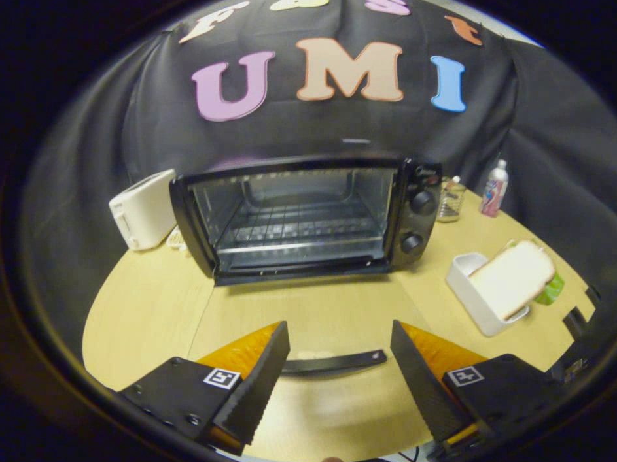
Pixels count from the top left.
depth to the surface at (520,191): 633 millimetres
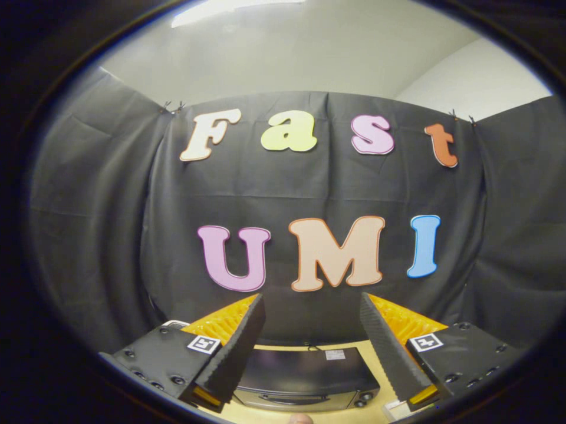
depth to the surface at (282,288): 677 millimetres
